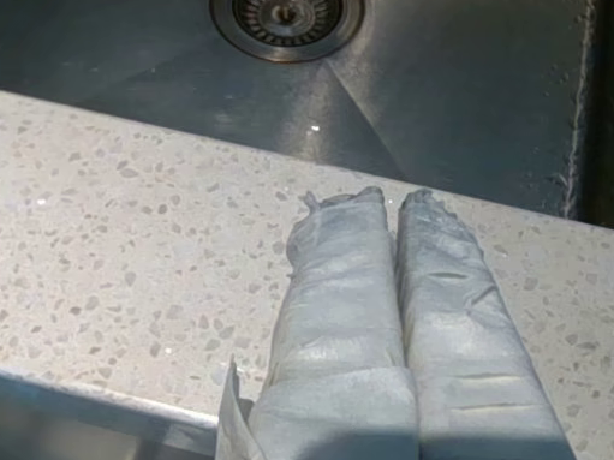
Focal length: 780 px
point (195, 305) depth from viewpoint - 227 mm
d(point (195, 305), point (368, 113)) - 299 mm
distance camera to point (242, 123) - 498 mm
camera-to-point (215, 93) distance - 510 mm
depth of point (412, 169) - 480 mm
